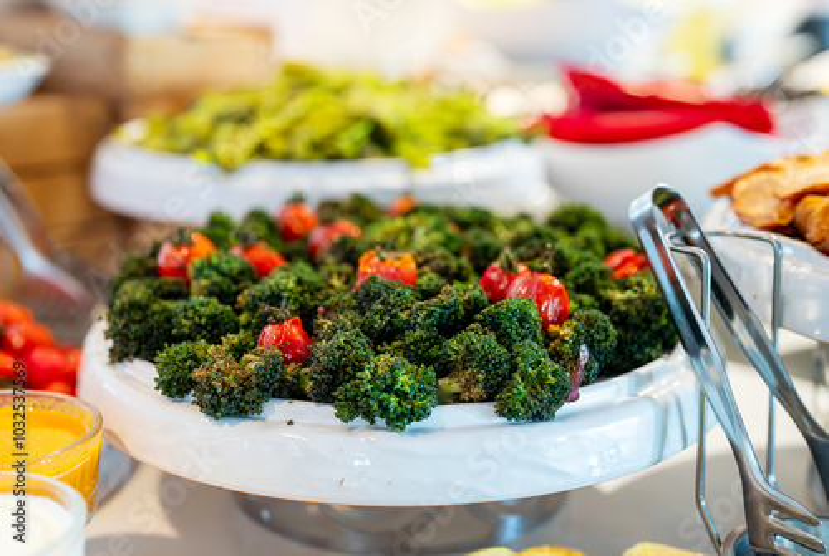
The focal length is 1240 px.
Q1. Need the red tomato piece seen at column 542, row 296's length. A rough figure will do. Don't use digits.
A1. Three centimetres.

Q2. will need to grip the roasted broccoli seen at column 388, row 392, how wide is it
A rough figure will do. Don't use digits.
A2. Five centimetres.

Q3. What is the real-world size of the white plate seen at column 392, row 457 at its longest? A rough figure will do. Don't use digits.
A3. Twenty-eight centimetres.

